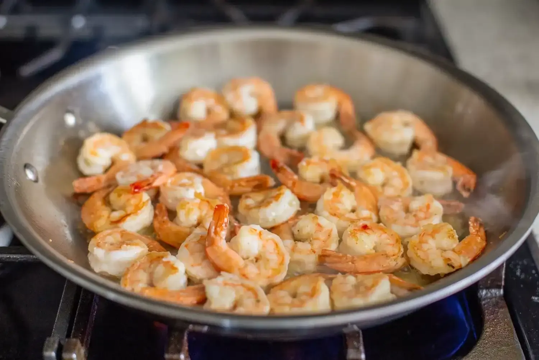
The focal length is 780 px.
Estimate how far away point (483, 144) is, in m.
0.539
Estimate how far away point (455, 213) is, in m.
0.517
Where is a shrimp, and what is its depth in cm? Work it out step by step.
Location: (366, 289)
Endpoints: (331, 294), (420, 286)
Size in pixels = √((420 - 331)² + (294 - 286)²) = 89 px
Real size ≈ 4.9 cm
Depth = focal length × real size / size in pixels = 780 × 4.9 / 89 = 42.9 cm
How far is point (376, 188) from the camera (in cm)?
52.4
